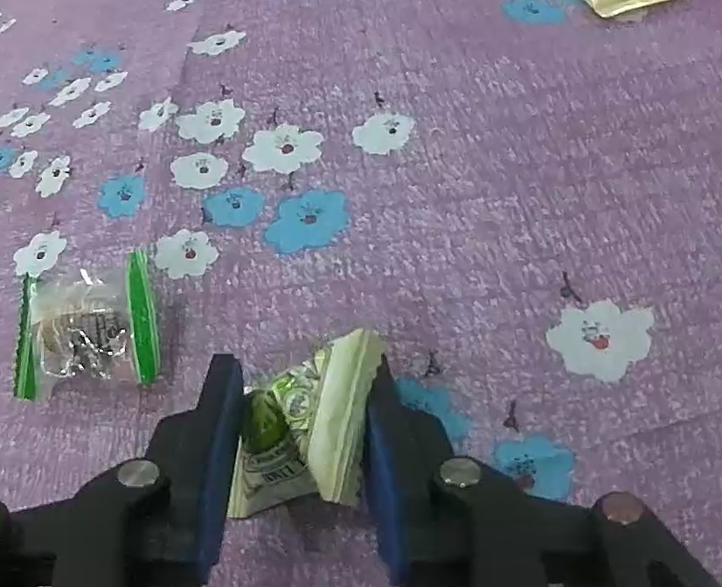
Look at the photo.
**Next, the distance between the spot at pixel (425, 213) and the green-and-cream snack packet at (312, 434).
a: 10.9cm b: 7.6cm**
b

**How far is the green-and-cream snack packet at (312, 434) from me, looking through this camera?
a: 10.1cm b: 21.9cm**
a

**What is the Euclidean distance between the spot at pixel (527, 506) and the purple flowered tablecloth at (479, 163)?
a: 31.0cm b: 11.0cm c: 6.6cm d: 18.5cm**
b

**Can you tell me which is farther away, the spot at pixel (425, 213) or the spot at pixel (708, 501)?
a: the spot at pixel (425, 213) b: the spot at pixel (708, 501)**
a

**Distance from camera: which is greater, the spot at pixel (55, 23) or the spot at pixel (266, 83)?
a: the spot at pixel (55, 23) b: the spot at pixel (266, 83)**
a

